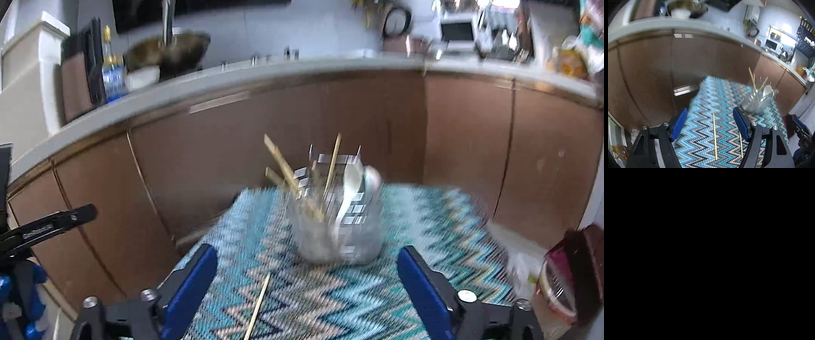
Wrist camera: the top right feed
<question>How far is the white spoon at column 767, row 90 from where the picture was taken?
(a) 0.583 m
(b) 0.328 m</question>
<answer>b</answer>
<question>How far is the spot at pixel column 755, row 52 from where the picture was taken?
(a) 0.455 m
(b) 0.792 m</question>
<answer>b</answer>
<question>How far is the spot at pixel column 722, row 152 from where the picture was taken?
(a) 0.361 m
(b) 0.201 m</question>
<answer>b</answer>
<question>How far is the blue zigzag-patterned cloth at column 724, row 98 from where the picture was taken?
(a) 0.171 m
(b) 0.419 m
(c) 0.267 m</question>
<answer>b</answer>
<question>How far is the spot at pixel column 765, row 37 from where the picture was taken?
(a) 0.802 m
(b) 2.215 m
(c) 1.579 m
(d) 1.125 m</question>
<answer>d</answer>
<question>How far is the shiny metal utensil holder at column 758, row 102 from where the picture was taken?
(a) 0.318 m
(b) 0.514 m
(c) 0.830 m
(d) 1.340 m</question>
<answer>a</answer>
